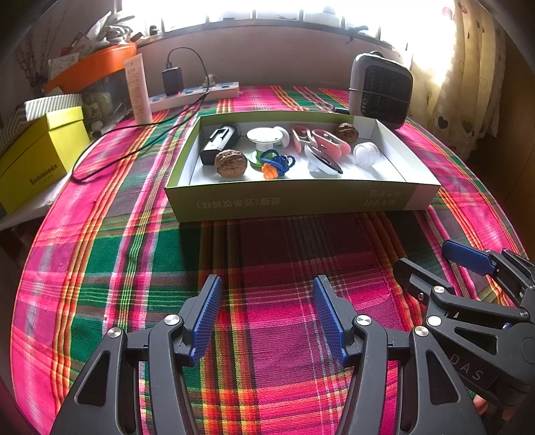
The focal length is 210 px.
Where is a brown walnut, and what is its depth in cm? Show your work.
Location: (231, 163)
Edges: (214, 163), (247, 163)
Size in pixels = 247 - 214 = 33 px
Actual size ≈ 2.9 cm
Depth = focal length × actual size / size in pixels = 210 × 2.9 / 33 = 18.5 cm
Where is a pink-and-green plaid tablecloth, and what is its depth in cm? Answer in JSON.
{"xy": [100, 241], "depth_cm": 14.4}
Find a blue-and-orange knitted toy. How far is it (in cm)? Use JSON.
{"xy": [274, 165], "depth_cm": 17.4}
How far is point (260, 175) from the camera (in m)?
0.19
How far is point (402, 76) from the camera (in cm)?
21.8
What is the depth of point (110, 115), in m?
0.37
